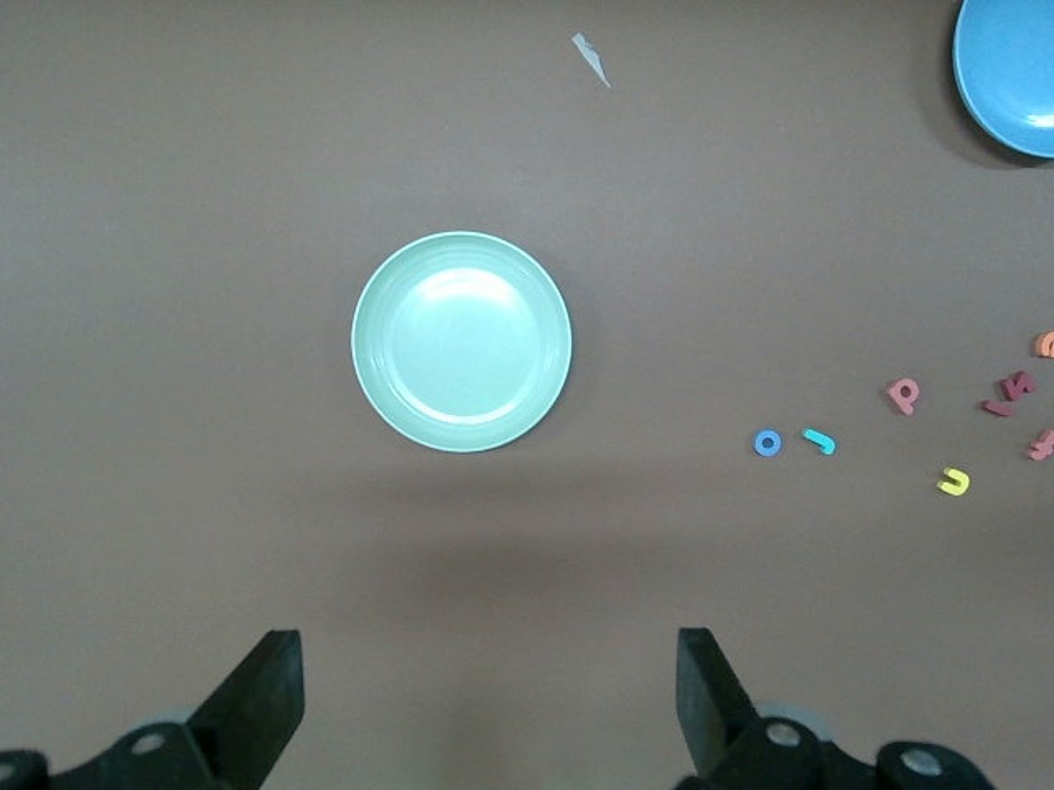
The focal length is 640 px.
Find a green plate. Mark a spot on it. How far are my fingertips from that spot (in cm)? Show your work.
Where the fingertips would meet: pixel (492, 643), depth ≈ 16.4 cm
Green plate: pixel (463, 325), depth ≈ 59.0 cm
Ahead = object depth - fingertip depth = 59.0 - 16.4 = 42.6 cm
Right of the fingertips ≈ -5.3 cm
Down from the fingertips ≈ -13.4 cm
Distance = √(ahead² + right² + down²) = √(42.6² + (-5.3)² + (-13.4)²) = 45.0 cm
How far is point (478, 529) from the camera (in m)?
0.617
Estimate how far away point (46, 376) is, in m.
0.598
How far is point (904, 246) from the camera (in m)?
0.587
